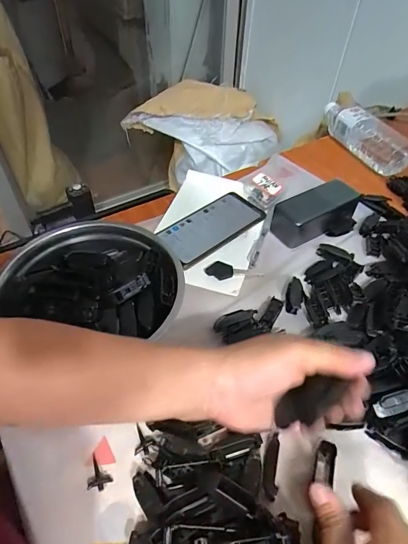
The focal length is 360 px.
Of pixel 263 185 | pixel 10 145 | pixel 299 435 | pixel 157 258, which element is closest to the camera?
pixel 299 435

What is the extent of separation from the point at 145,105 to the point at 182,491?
3.613ft

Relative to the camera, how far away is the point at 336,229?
53.3 centimetres

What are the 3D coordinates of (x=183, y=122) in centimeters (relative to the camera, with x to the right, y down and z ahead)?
(-6.5, -45.9, 110.7)

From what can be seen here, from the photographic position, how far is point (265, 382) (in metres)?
0.248

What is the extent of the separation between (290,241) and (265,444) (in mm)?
282

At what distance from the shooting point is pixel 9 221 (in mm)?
1411

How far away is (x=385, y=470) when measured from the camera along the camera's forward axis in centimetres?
33.7

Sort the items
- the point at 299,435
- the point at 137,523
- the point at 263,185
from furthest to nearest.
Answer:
the point at 263,185 > the point at 299,435 > the point at 137,523

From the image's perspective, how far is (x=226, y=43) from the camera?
108.1 cm

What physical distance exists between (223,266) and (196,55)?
41.19 inches

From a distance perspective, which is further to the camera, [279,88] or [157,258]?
[279,88]

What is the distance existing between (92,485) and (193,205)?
0.376m

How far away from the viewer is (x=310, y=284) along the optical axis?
47.4 centimetres

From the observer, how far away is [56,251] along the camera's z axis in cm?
44.9

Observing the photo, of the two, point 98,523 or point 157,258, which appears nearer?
point 98,523

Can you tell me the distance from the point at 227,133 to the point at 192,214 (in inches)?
25.40

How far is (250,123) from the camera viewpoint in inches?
43.62

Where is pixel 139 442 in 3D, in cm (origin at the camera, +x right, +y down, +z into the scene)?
(-6.3, 16.5, 34.8)

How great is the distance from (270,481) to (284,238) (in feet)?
1.033

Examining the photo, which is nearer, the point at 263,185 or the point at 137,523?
the point at 137,523

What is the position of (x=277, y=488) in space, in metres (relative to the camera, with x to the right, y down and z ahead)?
(0.064, 0.190, 0.316)

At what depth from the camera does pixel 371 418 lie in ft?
1.124
